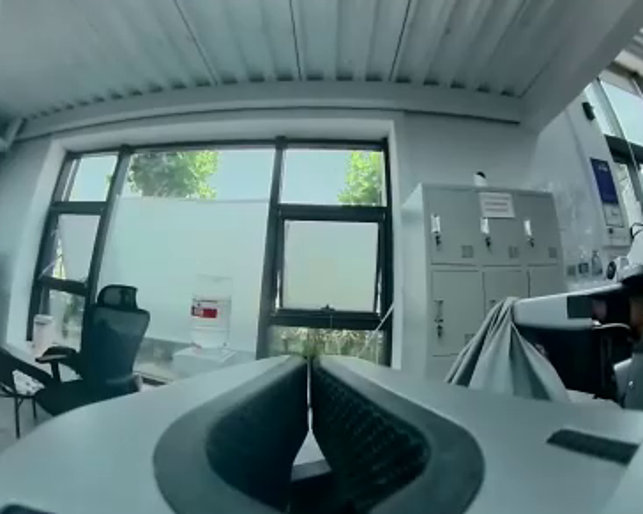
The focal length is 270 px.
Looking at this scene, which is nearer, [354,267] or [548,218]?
[548,218]

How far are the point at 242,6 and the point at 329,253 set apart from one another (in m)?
2.07

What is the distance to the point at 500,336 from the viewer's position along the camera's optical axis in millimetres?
229

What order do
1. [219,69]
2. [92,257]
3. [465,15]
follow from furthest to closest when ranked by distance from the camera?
[92,257] > [219,69] > [465,15]

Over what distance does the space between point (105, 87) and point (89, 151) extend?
1.06 meters

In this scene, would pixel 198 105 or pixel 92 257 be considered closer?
pixel 198 105

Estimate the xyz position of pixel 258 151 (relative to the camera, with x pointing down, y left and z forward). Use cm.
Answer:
(-107.8, 63.9, 253.0)

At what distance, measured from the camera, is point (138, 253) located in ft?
7.83

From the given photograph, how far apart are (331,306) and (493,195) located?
1518 millimetres

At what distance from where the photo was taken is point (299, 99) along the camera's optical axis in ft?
6.80

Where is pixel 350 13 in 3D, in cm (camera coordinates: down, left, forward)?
(-170.5, -22.5, 142.6)

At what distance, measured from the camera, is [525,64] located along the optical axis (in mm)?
1659

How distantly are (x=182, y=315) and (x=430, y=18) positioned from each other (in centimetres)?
321.7

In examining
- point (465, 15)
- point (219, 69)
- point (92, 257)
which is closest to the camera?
point (465, 15)

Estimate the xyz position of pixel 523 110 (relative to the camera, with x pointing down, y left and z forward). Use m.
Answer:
(-1.407, -2.047, 2.065)

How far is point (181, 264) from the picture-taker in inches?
93.39

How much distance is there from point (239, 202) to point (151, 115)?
132.8cm

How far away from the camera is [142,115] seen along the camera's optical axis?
84.56 inches

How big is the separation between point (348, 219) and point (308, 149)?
84.7 cm

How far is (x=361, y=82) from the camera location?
2095mm

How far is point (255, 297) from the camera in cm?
232.4

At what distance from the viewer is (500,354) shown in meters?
0.22
